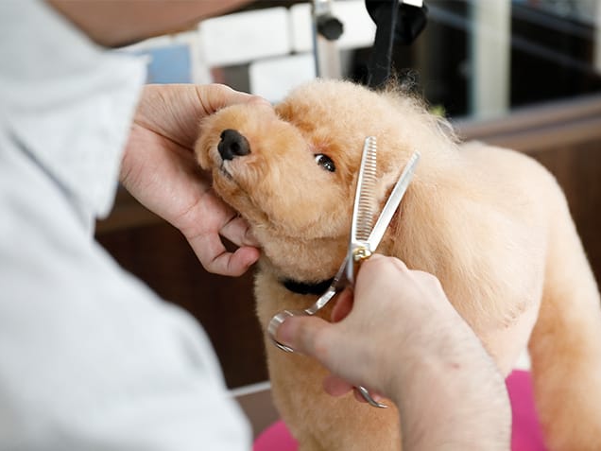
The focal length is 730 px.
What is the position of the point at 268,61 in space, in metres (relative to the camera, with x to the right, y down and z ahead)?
(-0.06, -0.31, 1.37)

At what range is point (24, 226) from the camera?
372 mm

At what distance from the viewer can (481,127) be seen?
60.9 inches

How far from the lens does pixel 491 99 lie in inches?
95.3

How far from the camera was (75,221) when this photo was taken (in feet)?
1.32

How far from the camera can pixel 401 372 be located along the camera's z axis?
511 mm

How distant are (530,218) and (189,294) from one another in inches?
33.2

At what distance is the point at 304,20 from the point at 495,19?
97 centimetres

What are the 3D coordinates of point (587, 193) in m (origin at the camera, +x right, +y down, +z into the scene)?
(0.62, -0.07, 1.58)

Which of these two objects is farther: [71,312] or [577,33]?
[577,33]

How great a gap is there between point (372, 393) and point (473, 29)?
1.99m

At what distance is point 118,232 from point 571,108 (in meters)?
1.01

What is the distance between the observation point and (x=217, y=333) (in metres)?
1.49

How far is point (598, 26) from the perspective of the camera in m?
1.90

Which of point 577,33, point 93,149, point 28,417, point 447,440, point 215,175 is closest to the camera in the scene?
point 28,417

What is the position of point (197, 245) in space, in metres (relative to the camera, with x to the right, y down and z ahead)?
(-0.10, 0.02, 0.72)

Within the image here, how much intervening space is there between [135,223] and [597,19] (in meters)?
1.36

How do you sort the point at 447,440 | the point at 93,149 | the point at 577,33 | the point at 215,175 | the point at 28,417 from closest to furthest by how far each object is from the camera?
the point at 28,417, the point at 93,149, the point at 447,440, the point at 215,175, the point at 577,33

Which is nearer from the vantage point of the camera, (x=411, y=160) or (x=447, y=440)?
(x=447, y=440)

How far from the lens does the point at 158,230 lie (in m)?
1.38

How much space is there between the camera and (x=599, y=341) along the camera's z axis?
85 cm

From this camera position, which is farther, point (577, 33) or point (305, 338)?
point (577, 33)

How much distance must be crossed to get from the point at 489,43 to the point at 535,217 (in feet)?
5.50
